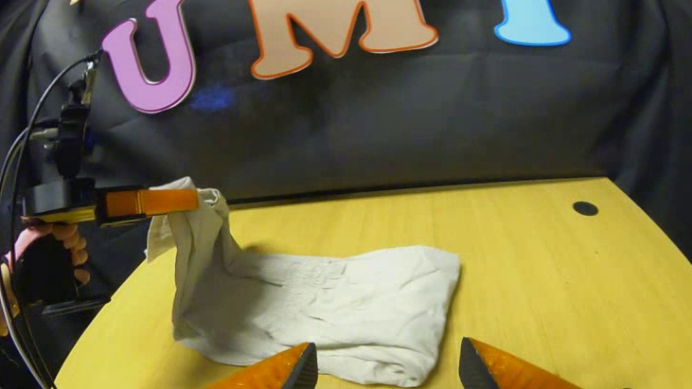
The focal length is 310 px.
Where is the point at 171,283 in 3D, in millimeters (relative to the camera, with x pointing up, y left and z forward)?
(-194, 366, 529)

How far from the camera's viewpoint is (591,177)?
563 millimetres

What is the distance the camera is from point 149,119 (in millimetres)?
608

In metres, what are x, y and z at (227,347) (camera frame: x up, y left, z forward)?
(-0.232, 0.172, 0.348)

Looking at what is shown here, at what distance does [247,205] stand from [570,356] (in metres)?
0.774

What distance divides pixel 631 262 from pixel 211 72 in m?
0.876

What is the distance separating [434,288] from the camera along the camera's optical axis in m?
0.355

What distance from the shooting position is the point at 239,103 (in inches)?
22.96

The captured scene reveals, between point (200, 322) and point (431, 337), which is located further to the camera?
point (200, 322)

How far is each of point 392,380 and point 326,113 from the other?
0.523 metres

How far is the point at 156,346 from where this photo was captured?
0.370 metres

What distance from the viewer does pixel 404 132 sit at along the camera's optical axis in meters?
0.577

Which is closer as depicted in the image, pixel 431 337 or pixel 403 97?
pixel 431 337

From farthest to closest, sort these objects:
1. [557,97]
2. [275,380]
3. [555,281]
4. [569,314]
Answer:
1. [557,97]
2. [555,281]
3. [569,314]
4. [275,380]

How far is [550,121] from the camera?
0.496 metres

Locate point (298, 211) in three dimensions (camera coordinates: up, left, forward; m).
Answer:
(-0.043, 0.109, 0.691)

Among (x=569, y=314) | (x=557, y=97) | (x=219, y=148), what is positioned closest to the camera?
(x=569, y=314)

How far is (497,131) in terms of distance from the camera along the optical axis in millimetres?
535

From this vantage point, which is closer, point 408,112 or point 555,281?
point 555,281

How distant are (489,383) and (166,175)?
819 mm

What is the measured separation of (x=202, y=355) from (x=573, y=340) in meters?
0.501

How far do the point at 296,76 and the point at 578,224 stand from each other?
622 millimetres

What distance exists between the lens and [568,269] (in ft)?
1.168
